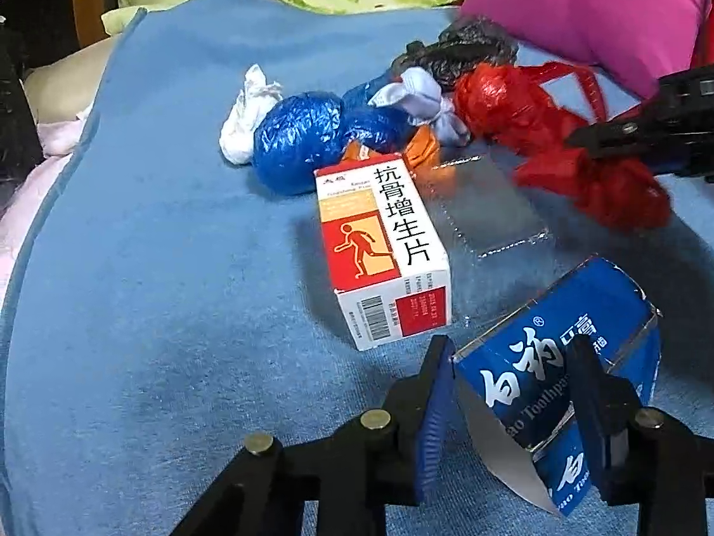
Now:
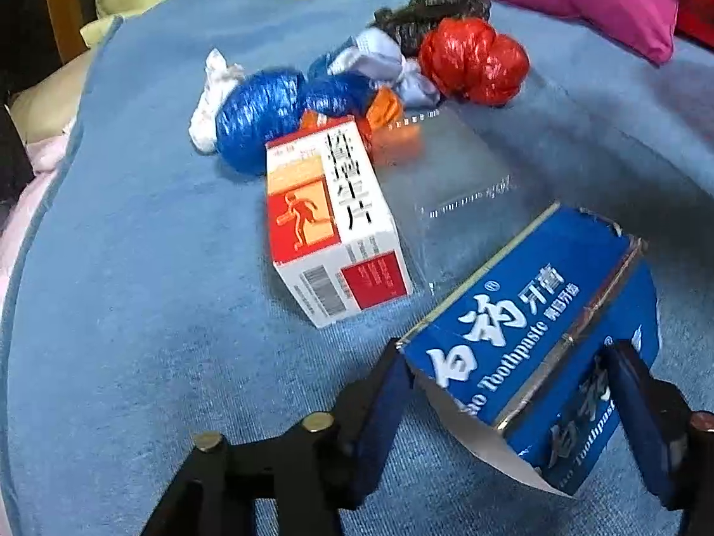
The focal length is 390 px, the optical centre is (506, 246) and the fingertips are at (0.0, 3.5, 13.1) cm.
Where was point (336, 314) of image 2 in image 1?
[379, 339]
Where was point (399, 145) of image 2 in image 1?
[439, 184]
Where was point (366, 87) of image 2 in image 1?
[405, 122]
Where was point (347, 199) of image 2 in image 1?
[403, 235]
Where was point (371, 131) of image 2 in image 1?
[411, 168]
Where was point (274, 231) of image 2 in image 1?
[332, 259]
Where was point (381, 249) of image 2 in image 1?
[434, 285]
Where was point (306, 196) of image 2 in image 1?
[362, 228]
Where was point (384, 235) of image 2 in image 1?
[440, 272]
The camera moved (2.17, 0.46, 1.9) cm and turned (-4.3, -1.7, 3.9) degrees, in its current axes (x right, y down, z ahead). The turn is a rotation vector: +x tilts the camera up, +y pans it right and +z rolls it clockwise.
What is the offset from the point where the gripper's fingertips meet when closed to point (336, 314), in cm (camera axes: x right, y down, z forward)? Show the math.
Match in image 1: (379, 339)
Lens distortion: too large to triangulate
Estimated depth ~ 14.9 cm
Right of the camera ~ -7.1 cm
Down from the camera ~ 2.8 cm
From the fingertips = (right, down, depth) - fingertips = (-7.1, 2.8, 14.9) - (0.0, 3.5, 13.1) = (-7.1, -0.7, 1.8) cm
Between the fingers? no
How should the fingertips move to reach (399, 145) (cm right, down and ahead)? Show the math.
Match in image 1: (439, 184)
Lens distortion: small
Corrected for the turn = (439, 184) rotated by (4.3, 1.7, -3.9) degrees = (445, 158)
Shift in x = 445 - 399 = 46 px
Pixels from centre = 445 - 506 = -61 px
Depth = (focal length * move right - pixels from centre * move ahead) / shift = (390 * 2.17 - (-61) * 1.9) / 46 = (846.3 - (-115.9)) / 46 = 962.2 / 46 = 20.9 cm
Right of the camera ~ -6.0 cm
Down from the camera ~ -5.7 cm
From the fingertips = (right, down, depth) - fingertips = (-6.0, -5.7, 20.9) - (0.0, 3.5, 13.1) = (-6.0, -9.2, 7.8) cm
Between the fingers? no
